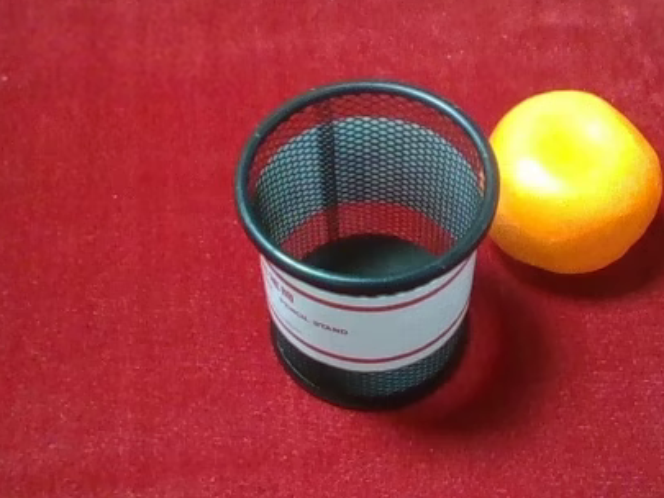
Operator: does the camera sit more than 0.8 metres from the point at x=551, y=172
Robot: no
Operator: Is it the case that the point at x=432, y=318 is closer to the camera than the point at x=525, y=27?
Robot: yes
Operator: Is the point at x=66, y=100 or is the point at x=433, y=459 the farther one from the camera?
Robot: the point at x=66, y=100
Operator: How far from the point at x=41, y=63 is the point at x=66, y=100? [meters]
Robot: 0.03 metres
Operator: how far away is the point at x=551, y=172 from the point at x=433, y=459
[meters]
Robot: 0.12 metres
